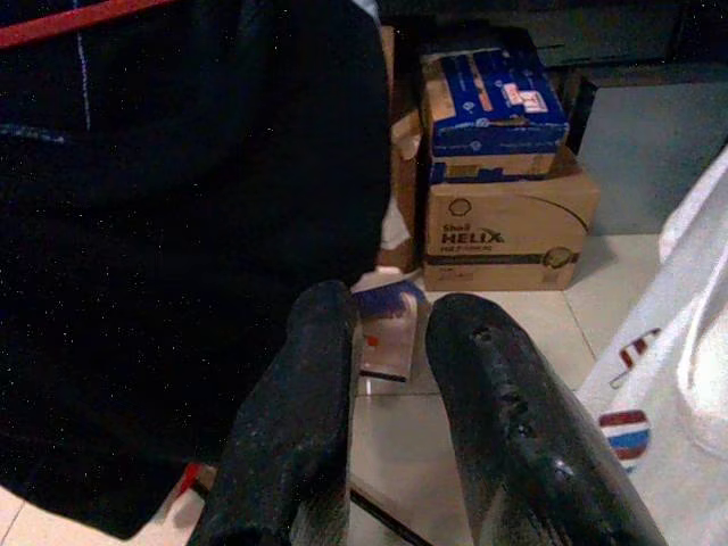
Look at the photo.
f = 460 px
In the real scene, the surface at (668, 97) and the surface at (565, 90) are separated by 0.199 metres, point to point.
In the real scene, the surface at (606, 148) and the surface at (429, 237) are separated by 0.436 metres, point to point.
In the real scene, the surface at (414, 262) and the surface at (288, 377) are separated by 0.994 metres, point to point.
The surface at (288, 377) lies at roughly 0.066 metres from the camera.
The photo places the surface at (429, 237) at a depth of 0.961 metres.
